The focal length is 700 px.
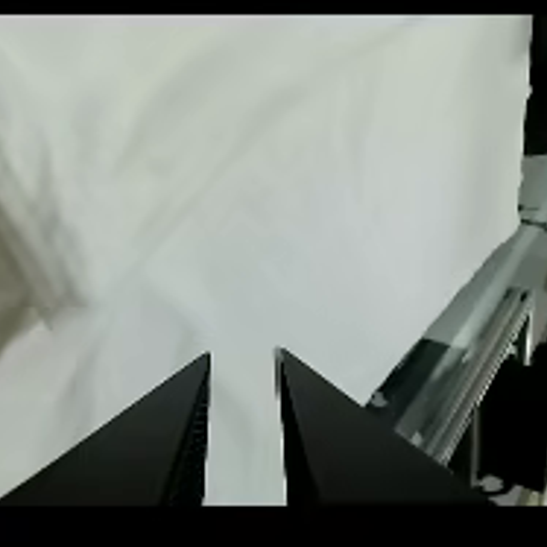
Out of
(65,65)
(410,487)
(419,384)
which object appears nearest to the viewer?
(410,487)

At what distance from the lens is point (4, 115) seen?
0.210 meters

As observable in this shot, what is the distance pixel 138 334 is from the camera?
0.937ft

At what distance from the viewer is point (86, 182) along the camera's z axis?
0.243 m

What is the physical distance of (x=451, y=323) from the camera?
2.298 feet

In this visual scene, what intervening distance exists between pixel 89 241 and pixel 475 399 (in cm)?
59.7

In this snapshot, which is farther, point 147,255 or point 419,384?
point 419,384

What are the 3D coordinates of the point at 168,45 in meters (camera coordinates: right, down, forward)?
(-0.040, -0.087, 0.264)

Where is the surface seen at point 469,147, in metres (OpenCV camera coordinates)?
(0.164, -0.106, 0.598)

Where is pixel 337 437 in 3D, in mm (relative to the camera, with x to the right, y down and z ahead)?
(11, 29, 126)

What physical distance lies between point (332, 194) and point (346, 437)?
0.291 m

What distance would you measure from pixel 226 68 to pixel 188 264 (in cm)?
8.5

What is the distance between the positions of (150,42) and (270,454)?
24.6 cm

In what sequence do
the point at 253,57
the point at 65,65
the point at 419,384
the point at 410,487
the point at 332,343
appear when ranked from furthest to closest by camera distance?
the point at 419,384, the point at 332,343, the point at 253,57, the point at 65,65, the point at 410,487

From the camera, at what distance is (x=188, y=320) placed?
1.024 feet

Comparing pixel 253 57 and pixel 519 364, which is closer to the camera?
pixel 253 57

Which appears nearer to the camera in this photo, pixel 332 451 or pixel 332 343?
pixel 332 451

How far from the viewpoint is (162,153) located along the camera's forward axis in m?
0.274

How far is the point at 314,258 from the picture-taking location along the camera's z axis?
15.84 inches

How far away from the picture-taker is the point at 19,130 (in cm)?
21.5

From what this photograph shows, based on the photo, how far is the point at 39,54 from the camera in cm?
21.6

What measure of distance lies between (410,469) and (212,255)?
8.33 inches

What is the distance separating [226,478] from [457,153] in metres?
0.340
